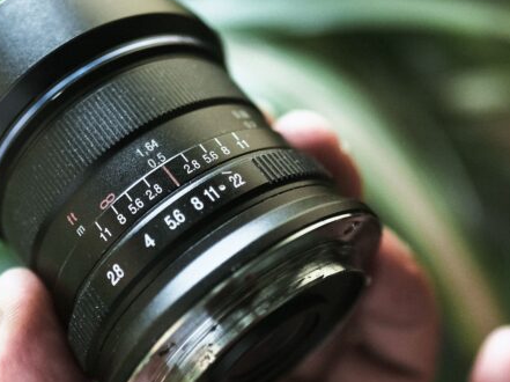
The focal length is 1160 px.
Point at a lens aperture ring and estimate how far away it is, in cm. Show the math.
Position in the image: (175, 234)
Edge pixels: (68, 324), (290, 148)
Size in the image = √((290 − 68)² + (324 − 148)²) = 283 px
True size ≈ 5.0 cm
Depth = focal length × true size ÷ size in the image = 1160 × 5.0 ÷ 283 = 20.5 cm
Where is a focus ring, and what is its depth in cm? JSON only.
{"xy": [101, 133], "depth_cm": 20.8}
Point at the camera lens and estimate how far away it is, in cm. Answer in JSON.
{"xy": [152, 198], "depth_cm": 20.2}
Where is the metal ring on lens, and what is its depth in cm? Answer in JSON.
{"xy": [236, 317], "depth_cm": 20.2}
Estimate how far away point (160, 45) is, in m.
0.219
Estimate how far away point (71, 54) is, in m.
0.210
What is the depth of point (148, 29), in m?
0.219
